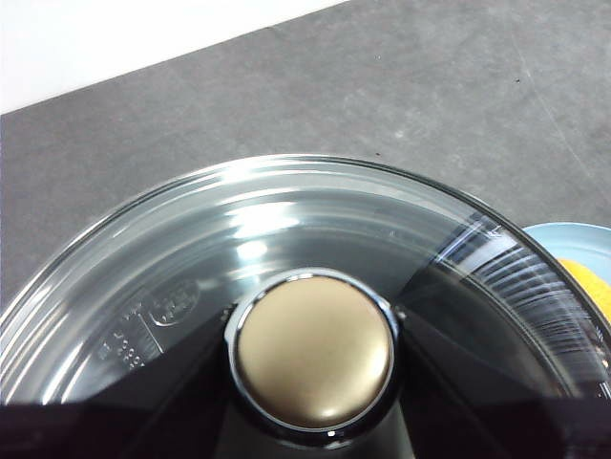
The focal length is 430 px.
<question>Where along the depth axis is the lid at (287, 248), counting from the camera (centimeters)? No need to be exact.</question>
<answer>approximately 17cm</answer>
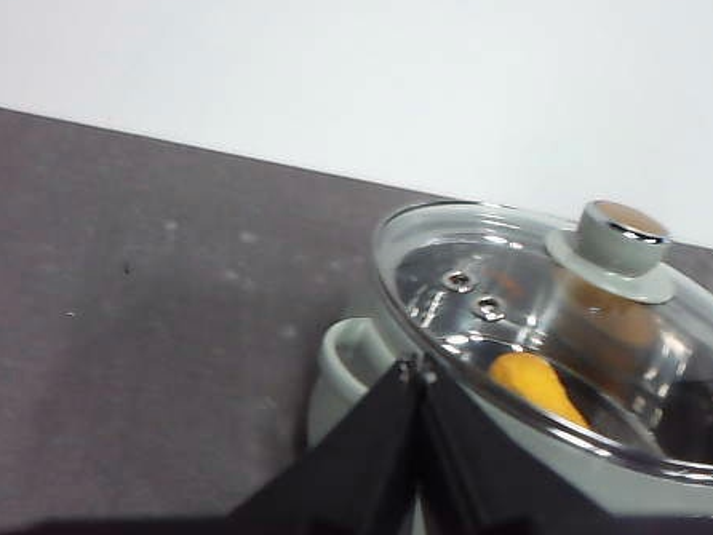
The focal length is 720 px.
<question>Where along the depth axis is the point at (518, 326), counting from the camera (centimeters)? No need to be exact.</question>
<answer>approximately 44cm</answer>
